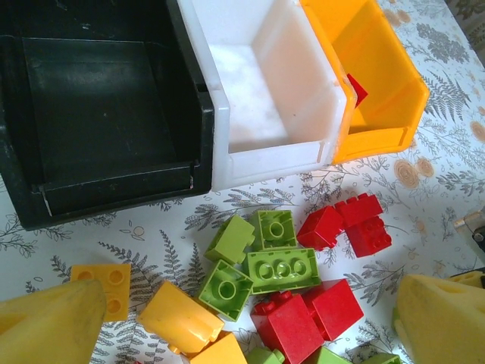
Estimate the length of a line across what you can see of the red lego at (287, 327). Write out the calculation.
Physical span ≈ 4.0 cm
Edges: (263, 341), (310, 316)
Span in the image = √((310 - 263)² + (341 - 316)²) = 53 px
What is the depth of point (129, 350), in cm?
19.2
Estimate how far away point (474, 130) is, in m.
0.464
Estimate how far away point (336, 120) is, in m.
0.254
